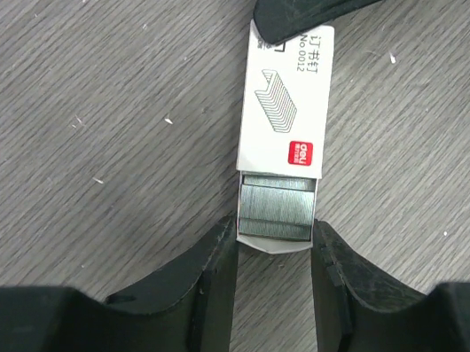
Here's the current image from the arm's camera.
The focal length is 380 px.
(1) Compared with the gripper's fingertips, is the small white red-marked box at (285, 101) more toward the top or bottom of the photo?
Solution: Top.
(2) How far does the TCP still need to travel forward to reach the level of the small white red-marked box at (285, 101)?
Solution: Approximately 1.0 in.
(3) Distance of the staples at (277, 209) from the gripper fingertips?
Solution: roughly 0.6 in
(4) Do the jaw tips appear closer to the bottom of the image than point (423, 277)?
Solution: No.
